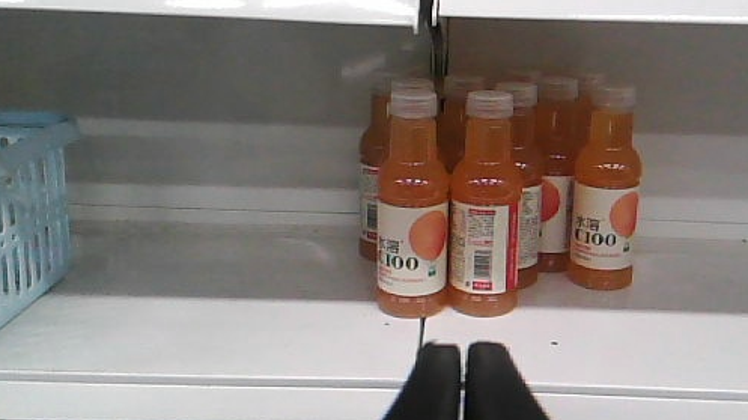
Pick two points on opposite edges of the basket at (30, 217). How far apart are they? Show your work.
Actual size ≈ 17.7 cm
Opposite edges: (30, 113), (30, 303)
Apparent size = 303 − 113 = 190 px
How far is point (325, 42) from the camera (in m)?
0.821
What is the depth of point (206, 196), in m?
0.870
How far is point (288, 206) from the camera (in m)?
0.873
